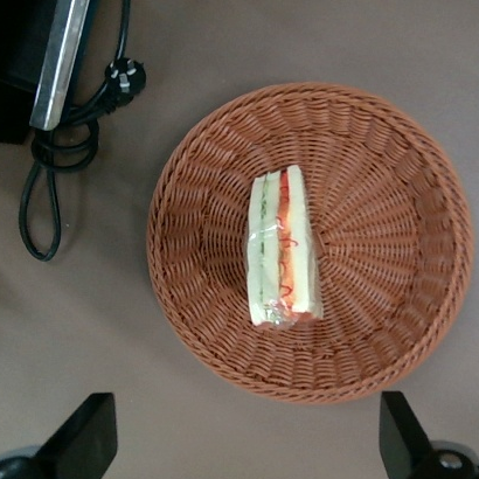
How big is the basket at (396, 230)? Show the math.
Real span ≈ 29.3 cm
Opposite edges: (147, 243), (472, 243)
Span in pixels = 472 - 147 = 325 px
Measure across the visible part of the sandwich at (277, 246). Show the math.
Real span ≈ 5.7 cm
Opposite edges: (245, 250), (313, 242)
Span in pixels = √((313 - 245)² + (250 - 242)²) = 68 px
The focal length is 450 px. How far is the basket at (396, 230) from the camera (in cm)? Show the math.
Depth = focal length × real span / span in pixels = 450 × 29.3 / 325 = 40.6 cm
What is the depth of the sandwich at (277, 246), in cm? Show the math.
Depth = focal length × real span / span in pixels = 450 × 5.7 / 68 = 37.7 cm
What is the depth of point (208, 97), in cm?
44.7
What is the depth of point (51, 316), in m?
0.501
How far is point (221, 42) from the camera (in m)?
0.438
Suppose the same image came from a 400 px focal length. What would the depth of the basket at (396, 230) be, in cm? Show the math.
Depth = focal length × real span / span in pixels = 400 × 29.3 / 325 = 36.1 cm
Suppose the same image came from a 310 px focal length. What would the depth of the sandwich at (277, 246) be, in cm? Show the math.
Depth = focal length × real span / span in pixels = 310 × 5.7 / 68 = 26.0 cm
